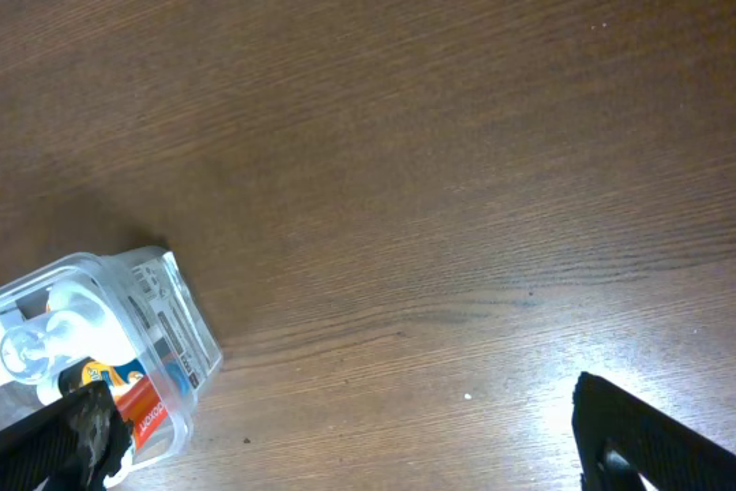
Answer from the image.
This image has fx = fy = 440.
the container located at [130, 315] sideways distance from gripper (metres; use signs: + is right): -0.114
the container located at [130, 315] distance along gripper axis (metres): 0.141
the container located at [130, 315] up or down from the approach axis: down
